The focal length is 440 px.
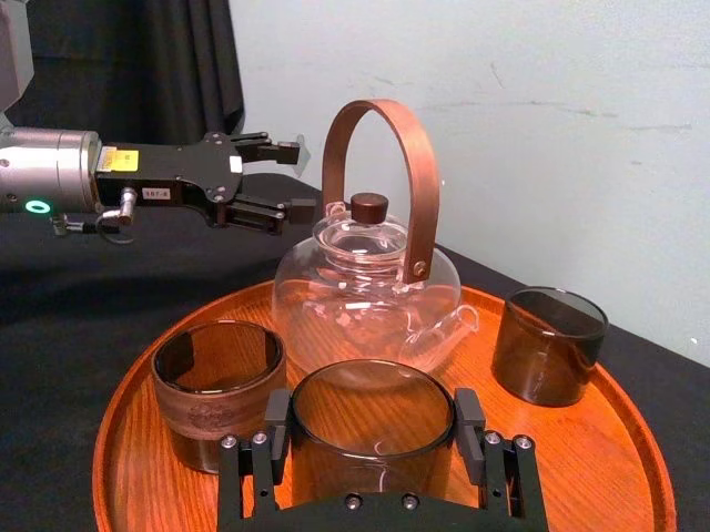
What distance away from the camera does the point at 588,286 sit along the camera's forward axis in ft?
1.40

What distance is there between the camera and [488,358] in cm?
34.3

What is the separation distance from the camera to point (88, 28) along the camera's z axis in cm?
78.3

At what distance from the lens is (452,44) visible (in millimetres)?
488

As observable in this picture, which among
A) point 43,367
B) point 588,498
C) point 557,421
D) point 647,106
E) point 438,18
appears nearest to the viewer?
point 588,498

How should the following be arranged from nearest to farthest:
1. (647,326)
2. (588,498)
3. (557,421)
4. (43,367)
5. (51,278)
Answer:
1. (588,498)
2. (557,421)
3. (43,367)
4. (647,326)
5. (51,278)

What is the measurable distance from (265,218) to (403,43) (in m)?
0.36

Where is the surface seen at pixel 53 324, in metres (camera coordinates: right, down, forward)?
(-0.260, 0.044, 0.370)

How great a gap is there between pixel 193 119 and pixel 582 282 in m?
0.83

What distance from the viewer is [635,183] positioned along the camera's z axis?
14.66 inches

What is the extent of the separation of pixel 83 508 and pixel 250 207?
0.20 meters

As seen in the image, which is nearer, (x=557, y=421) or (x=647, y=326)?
(x=557, y=421)

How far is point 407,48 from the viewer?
21.33 inches

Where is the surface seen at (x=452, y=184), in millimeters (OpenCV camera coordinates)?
(116, -109, 536)

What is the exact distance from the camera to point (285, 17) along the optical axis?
2.433 feet

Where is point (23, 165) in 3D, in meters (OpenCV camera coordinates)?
(-0.213, -0.069, 0.276)

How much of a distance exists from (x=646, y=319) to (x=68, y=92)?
3.134 feet

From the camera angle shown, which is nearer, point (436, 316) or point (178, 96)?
point (436, 316)

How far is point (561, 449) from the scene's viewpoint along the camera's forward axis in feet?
0.87

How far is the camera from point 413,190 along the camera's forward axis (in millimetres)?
246

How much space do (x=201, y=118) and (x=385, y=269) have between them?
2.691 feet

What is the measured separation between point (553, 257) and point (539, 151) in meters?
0.11

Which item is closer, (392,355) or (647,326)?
(392,355)
